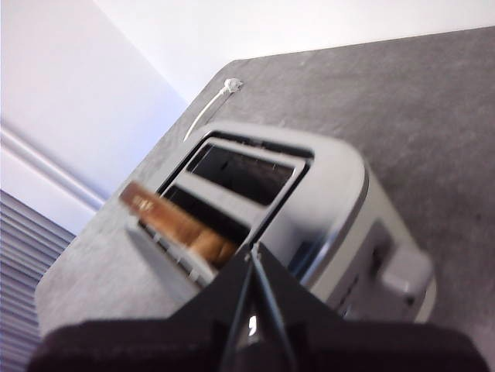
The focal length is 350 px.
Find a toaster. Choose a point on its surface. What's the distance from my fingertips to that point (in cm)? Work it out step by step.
Where the fingertips would meet: pixel (256, 268), depth ≈ 12.3 cm
Toaster: pixel (298, 193), depth ≈ 23.0 cm
Ahead = object depth - fingertip depth = 23.0 - 12.3 = 10.7 cm
Right of the fingertips ≈ 2.8 cm
Down from the fingertips ≈ -2.4 cm
Distance = √(ahead² + right² + down²) = √(10.7² + 2.8² + (-2.4)²) = 11.3 cm
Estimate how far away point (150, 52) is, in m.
1.26
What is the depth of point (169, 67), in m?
1.27
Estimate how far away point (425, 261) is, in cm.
20.5
